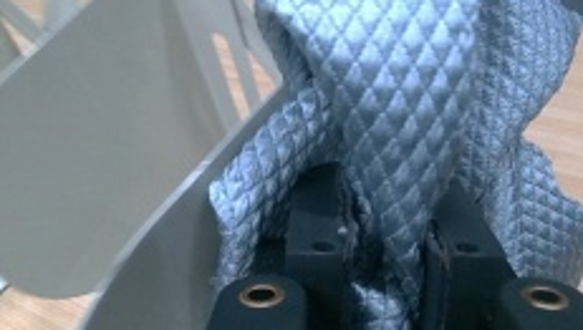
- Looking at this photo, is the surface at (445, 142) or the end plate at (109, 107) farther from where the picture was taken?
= end plate at (109, 107)
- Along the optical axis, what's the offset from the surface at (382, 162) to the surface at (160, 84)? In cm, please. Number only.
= 11
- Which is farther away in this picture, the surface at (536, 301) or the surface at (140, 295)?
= surface at (140, 295)
